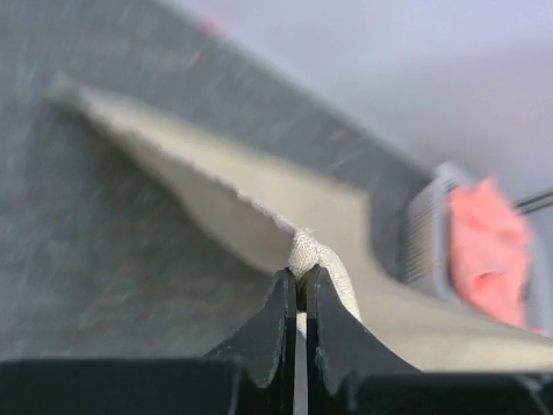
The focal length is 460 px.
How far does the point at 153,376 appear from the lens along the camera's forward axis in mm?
33

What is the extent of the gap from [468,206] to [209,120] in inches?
17.51

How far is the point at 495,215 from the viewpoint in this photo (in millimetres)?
779

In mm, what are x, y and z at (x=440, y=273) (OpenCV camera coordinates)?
(247, 100, 667)

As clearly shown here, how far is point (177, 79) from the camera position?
23.47 inches

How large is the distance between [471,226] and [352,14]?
14.79 inches

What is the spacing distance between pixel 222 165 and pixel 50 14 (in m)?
0.248

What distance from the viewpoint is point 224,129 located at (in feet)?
2.017

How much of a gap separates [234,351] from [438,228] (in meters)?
0.678

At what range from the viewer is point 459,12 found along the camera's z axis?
2.080 ft

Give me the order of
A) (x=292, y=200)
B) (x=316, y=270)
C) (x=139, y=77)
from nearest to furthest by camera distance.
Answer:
(x=316, y=270), (x=139, y=77), (x=292, y=200)

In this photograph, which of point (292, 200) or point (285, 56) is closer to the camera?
point (292, 200)

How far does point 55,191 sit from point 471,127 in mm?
704

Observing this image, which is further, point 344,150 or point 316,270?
point 344,150

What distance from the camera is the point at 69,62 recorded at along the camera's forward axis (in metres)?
0.516

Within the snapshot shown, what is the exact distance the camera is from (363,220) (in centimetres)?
70.3

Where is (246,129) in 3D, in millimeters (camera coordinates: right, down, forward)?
(-40, -107, 638)

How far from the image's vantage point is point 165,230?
0.516 m

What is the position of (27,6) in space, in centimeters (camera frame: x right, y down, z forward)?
(-26.7, -21.5, 51.1)

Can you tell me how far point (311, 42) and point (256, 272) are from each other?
1.247 ft

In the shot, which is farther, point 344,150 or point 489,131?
point 489,131

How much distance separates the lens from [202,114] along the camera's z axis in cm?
60.2

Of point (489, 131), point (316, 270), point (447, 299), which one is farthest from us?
point (489, 131)
